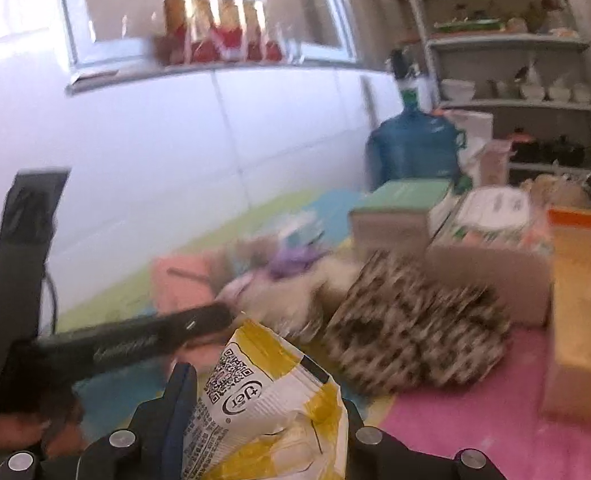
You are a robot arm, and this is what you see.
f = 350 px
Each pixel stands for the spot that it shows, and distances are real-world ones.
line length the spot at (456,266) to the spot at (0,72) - 0.50 m.
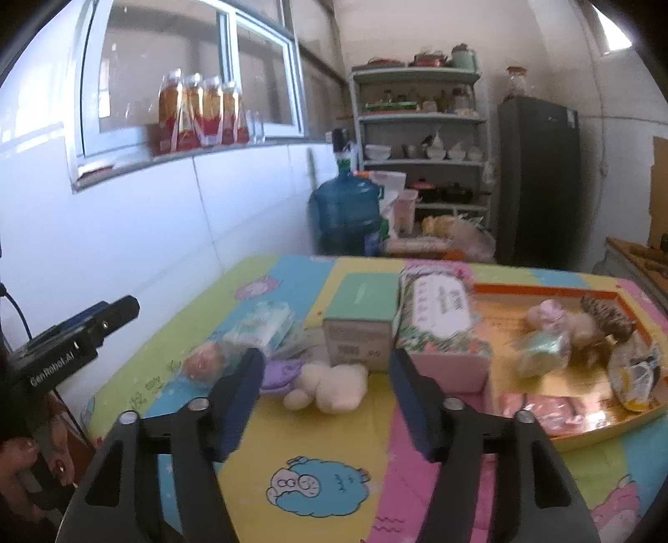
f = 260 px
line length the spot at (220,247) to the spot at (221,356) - 0.34 m.
